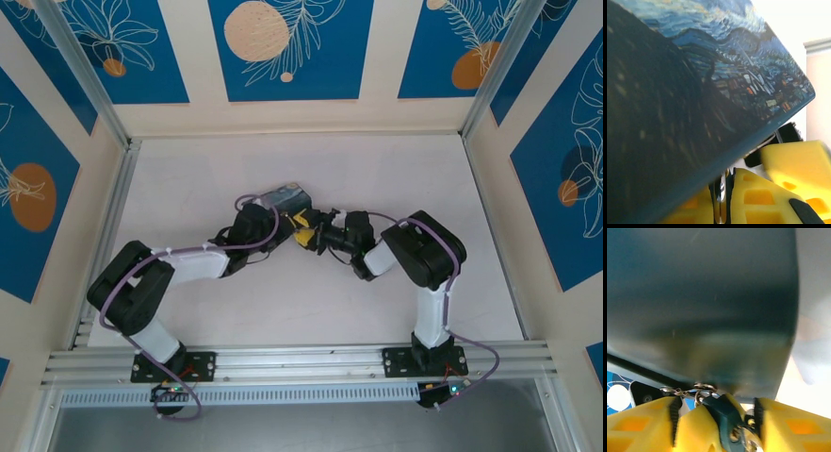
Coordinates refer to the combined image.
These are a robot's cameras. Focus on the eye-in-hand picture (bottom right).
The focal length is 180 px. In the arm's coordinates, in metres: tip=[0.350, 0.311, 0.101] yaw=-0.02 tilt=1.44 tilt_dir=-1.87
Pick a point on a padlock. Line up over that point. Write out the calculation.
Padlock: at (726, 417)
Spot straight below the gripper: (716, 405)
Error right in the image ≈ 0.005 m
Error up in the image ≈ 0.005 m (as if seen from straight overhead; perspective puts the point's pixel below the landing spot)
Image right, in the arm's axes = (cos(yaw), sin(yaw)) = (cos(-0.02), sin(-0.02)) = (1.000, -0.020)
Image up, in the arm's axes = (-sin(yaw), cos(yaw)) = (0.020, 1.000)
Move = error right × image right + error up × image up = 0.005 × (1.000, -0.020) + 0.005 × (0.020, 1.000) = (0.005, 0.005) m
New position = tip + move = (0.350, 0.311) + (0.005, 0.005) = (0.355, 0.316) m
Length of the move = √(0.005² + 0.005²) = 0.007 m
Lined up to begin with (within 0.02 m)? 0.007 < 0.02, so yes
